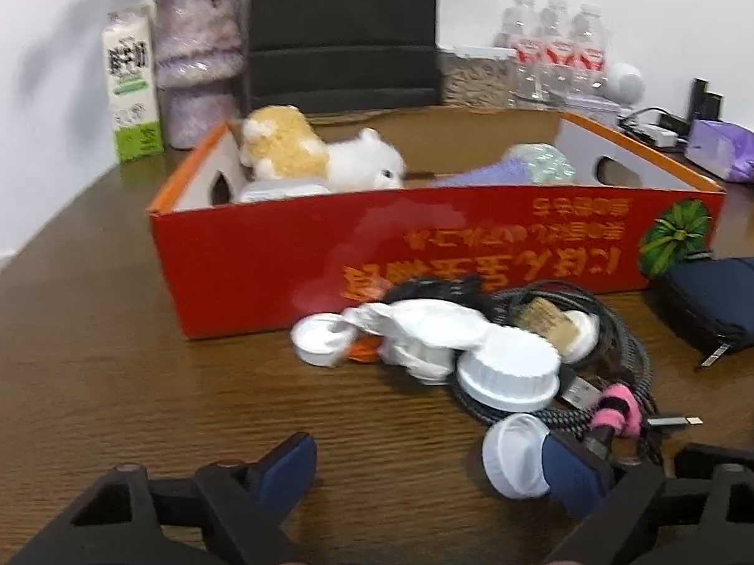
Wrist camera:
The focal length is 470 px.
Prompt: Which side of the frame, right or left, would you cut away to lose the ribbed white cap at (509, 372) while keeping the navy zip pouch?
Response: left

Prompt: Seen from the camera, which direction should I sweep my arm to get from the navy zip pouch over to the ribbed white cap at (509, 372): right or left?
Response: left

